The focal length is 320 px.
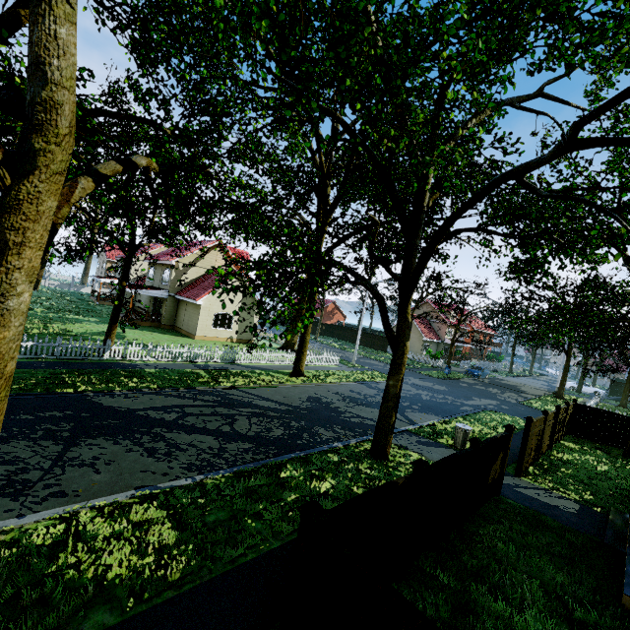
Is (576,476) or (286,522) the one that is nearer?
(286,522)

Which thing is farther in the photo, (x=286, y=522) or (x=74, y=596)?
(x=286, y=522)

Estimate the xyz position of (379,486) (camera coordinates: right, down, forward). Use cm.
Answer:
(102, 273, 500)

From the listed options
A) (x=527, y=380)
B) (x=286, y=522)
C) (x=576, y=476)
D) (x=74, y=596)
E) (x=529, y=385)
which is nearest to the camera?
(x=74, y=596)

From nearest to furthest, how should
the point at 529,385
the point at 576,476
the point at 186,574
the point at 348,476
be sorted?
the point at 186,574, the point at 348,476, the point at 576,476, the point at 529,385

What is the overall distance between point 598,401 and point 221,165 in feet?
157

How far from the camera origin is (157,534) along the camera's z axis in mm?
5781

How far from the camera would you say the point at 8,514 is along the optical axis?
19.2 ft

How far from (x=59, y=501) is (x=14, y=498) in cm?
79

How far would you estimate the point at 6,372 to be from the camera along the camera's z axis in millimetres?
3676

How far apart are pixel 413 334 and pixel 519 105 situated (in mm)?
39941

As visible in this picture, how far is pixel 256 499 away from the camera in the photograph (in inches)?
296

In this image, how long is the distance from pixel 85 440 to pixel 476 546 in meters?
10.3

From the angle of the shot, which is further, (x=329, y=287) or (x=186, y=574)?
(x=329, y=287)

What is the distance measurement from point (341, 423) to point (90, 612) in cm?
1057

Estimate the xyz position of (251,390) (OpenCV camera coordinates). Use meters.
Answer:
(-3.31, 3.92, 16.41)

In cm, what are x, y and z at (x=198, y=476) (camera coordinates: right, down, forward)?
(-301, 417, 812)

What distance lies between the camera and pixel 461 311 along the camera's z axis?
125 feet

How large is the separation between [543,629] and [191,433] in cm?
943

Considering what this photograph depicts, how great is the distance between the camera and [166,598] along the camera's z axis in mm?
4734

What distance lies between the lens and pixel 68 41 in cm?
357

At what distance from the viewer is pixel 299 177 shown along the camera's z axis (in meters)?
22.2

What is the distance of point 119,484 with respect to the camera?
7227 millimetres
